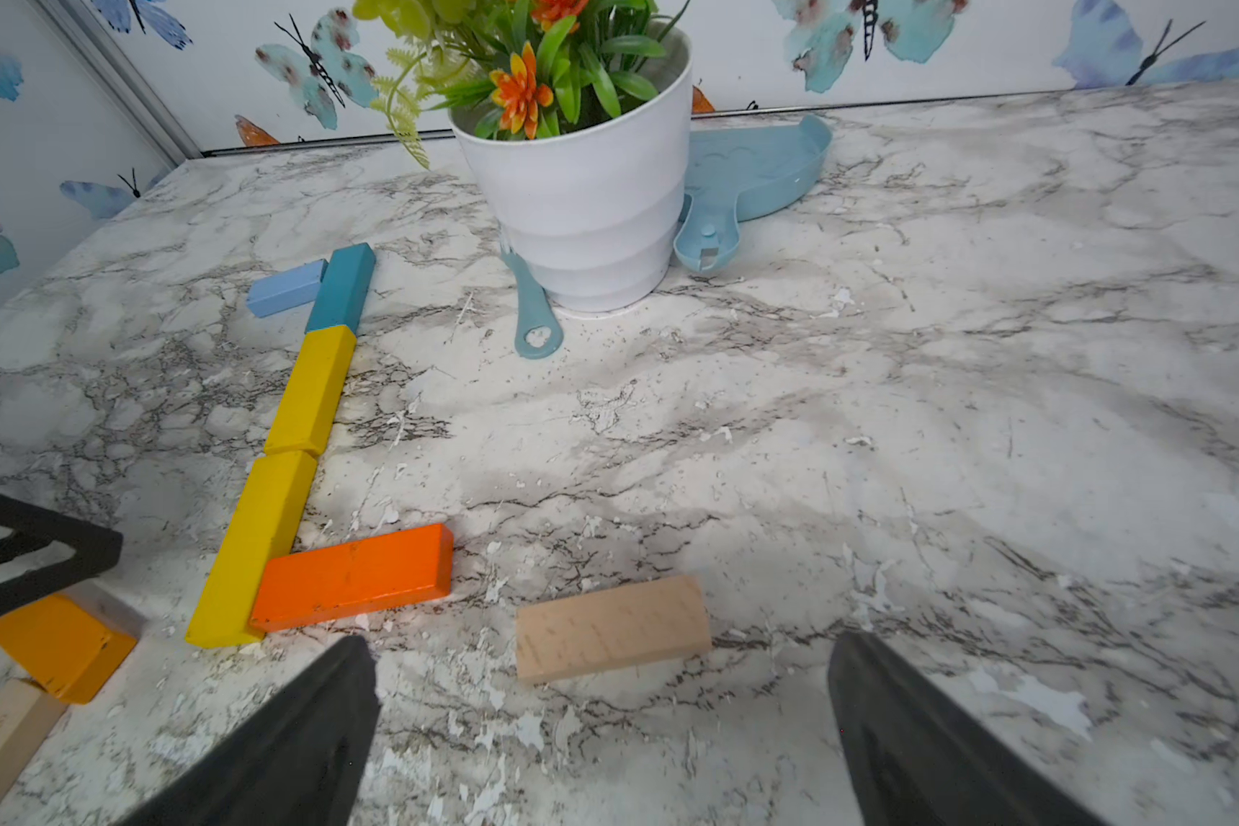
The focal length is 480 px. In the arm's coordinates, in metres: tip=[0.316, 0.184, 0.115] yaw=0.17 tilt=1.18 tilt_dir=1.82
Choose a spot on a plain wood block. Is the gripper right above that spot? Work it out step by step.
Plain wood block: pixel (640, 623)
Going straight down, the gripper lands at: (646, 744)
Gap right in the picture: about 0.001 m
Gap up in the picture: about 0.035 m
Picture right, in the arm's axes = (cos(yaw), sin(yaw)) = (cos(0.17), sin(0.17)) = (0.986, 0.169)
Picture up, in the arm's axes = (-sin(yaw), cos(yaw)) = (-0.169, 0.986)
Move = gap right * picture right + gap up * picture up = 0.001 * (0.986, 0.169) + 0.035 * (-0.169, 0.986) = (-0.005, 0.035) m
Goal = tip + move = (0.316, 0.184) + (-0.005, 0.035) = (0.311, 0.219) m
Distance to move = sqrt((-0.005)^2 + 0.035^2) = 0.035 m
Lined up (within 0.02 m)? 0.035 >= 0.02, so no
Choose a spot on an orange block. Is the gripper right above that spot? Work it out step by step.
Orange block: pixel (385, 571)
Going straight down, the gripper lands at: (646, 744)
Gap right in the picture: about -0.114 m
Gap up in the picture: about 0.059 m
Picture right, in the arm's axes = (cos(yaw), sin(yaw)) = (cos(0.17), sin(0.17)) = (0.986, 0.169)
Picture up, in the arm's axes = (-sin(yaw), cos(yaw)) = (-0.169, 0.986)
Move = gap right * picture right + gap up * picture up = -0.114 * (0.986, 0.169) + 0.059 * (-0.169, 0.986) = (-0.122, 0.039) m
Goal = tip + move = (0.316, 0.184) + (-0.122, 0.039) = (0.194, 0.223) m
Distance to move = sqrt((-0.122)^2 + 0.039^2) = 0.128 m
Lined up (within 0.02 m)? 0.128 >= 0.02, so no
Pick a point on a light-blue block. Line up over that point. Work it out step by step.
Light-blue block: pixel (284, 290)
Going straight down, the gripper lands at: (646, 744)
Gap right in the picture: about -0.259 m
Gap up in the picture: about 0.267 m
Picture right, in the arm's axes = (cos(yaw), sin(yaw)) = (cos(0.17), sin(0.17)) = (0.986, 0.169)
Picture up, in the arm's axes = (-sin(yaw), cos(yaw)) = (-0.169, 0.986)
Move = gap right * picture right + gap up * picture up = -0.259 * (0.986, 0.169) + 0.267 * (-0.169, 0.986) = (-0.300, 0.219) m
Goal = tip + move = (0.316, 0.184) + (-0.300, 0.219) = (0.016, 0.403) m
Distance to move = sqrt((-0.300)^2 + 0.219^2) = 0.371 m
Already lined up (within 0.02 m)? 0.371 >= 0.02, so no
